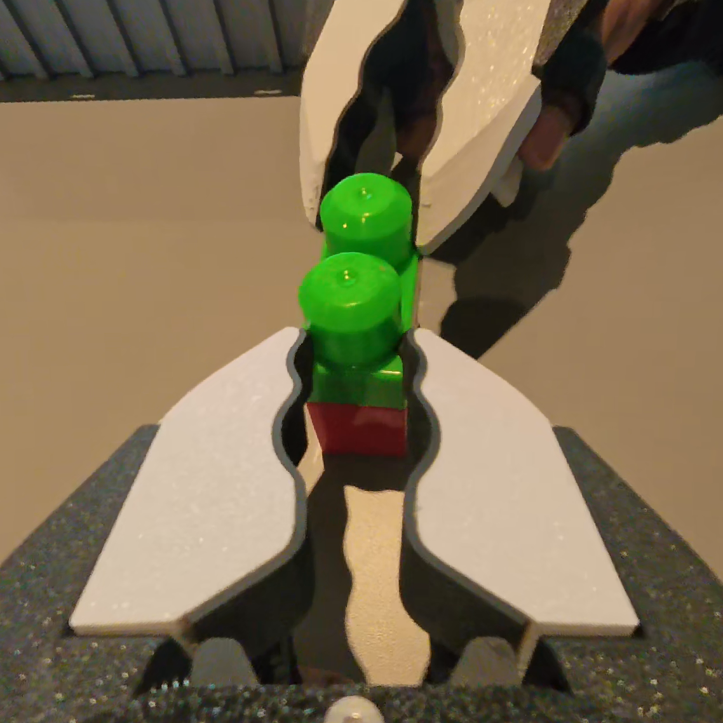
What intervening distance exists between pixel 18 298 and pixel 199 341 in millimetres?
97

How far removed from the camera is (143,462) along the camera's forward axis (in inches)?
3.32

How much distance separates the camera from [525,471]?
8.3 cm

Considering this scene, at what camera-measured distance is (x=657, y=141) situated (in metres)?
0.272

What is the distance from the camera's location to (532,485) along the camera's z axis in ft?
0.263

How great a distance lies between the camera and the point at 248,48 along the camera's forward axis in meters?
0.327

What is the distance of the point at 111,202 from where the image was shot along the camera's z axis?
0.278 m

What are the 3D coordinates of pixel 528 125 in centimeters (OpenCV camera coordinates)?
(4.9, -6.9, 15.5)

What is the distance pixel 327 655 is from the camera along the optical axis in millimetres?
151

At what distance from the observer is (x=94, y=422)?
20.2cm

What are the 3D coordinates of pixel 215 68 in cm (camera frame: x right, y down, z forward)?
(-9.5, -18.8, 34.0)

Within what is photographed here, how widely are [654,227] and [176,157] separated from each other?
25.1 centimetres

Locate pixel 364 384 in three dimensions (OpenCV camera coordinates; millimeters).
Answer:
(1, 7, 142)

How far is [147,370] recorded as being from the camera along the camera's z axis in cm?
21.5
